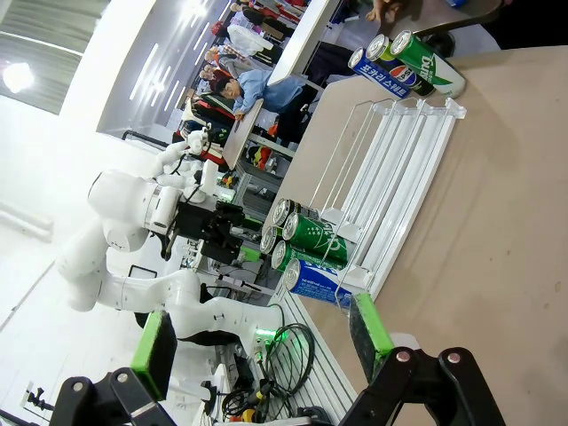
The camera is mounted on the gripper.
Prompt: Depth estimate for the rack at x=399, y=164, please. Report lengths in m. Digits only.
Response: 0.54

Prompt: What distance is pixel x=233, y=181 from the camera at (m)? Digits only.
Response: 3.27

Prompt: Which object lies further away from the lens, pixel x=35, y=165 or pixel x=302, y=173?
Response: pixel x=35, y=165

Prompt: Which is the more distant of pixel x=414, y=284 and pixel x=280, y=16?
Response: pixel x=280, y=16

